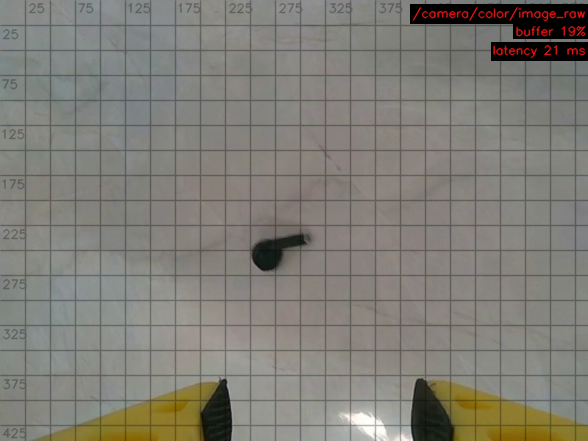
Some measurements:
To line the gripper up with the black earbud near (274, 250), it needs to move 0.9in left.
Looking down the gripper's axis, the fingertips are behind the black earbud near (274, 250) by 5.2in.
